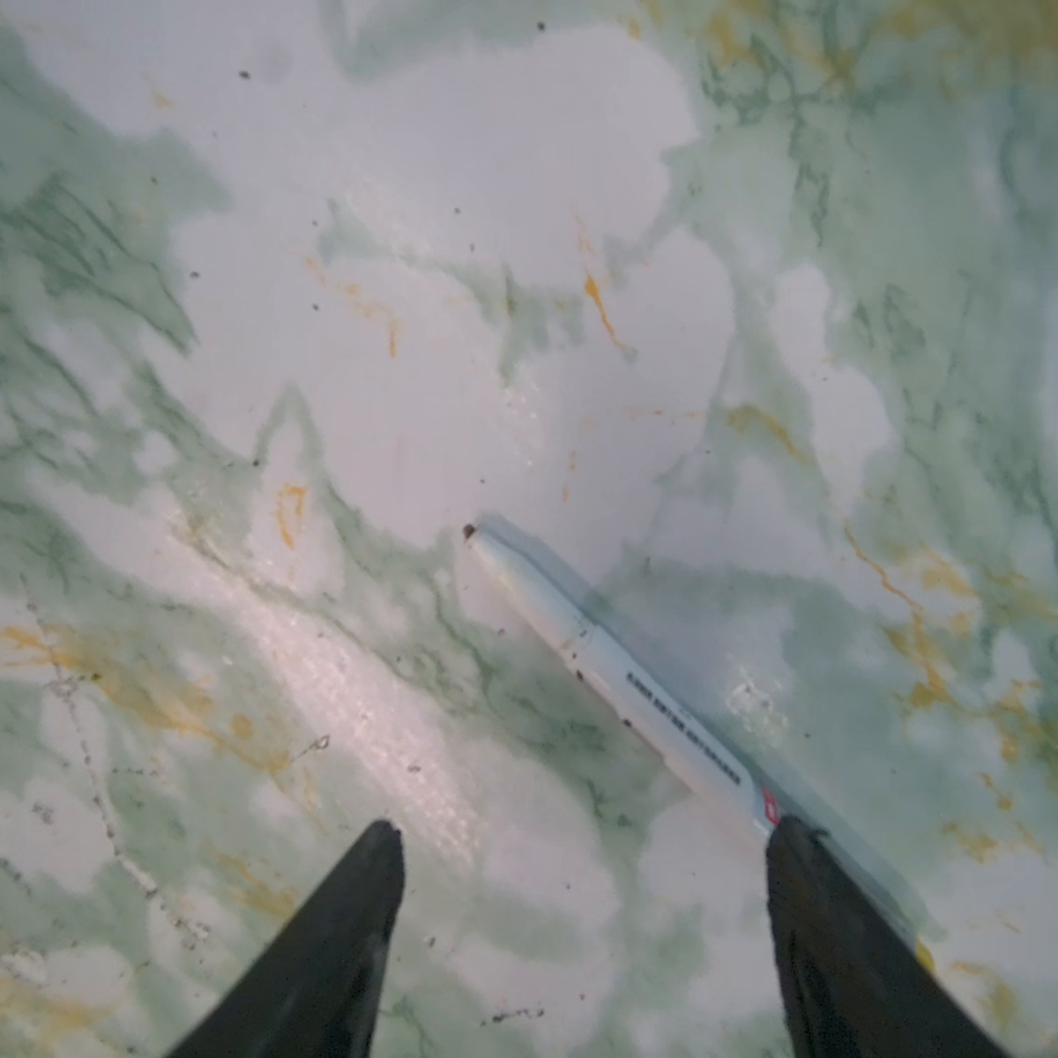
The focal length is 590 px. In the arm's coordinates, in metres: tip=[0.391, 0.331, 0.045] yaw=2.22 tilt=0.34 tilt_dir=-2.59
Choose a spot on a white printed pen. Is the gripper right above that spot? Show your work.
White printed pen: at (612, 677)
Going straight down, the gripper lands at: (564, 752)
Gap right in the picture ≈ 0.009 m
Gap up in the picture ≈ 0.017 m
Picture right, in the arm's axes = (cos(yaw), sin(yaw)) = (cos(2.22), sin(2.22)) = (-0.605, 0.797)
Picture up, in the arm's axes = (-sin(yaw), cos(yaw)) = (-0.797, -0.605)
Move = gap right × picture right + gap up × picture up = 0.009 × (-0.605, 0.797) + 0.017 × (-0.797, -0.605) = (-0.019, -0.003) m
New position = tip + move = (0.391, 0.331) + (-0.019, -0.003) = (0.372, 0.328) m
Length of the move = √((-0.019)² + (-0.003)²) = 0.019 m
Lined up (within 0.02 m)? 0.019 < 0.02, so yes
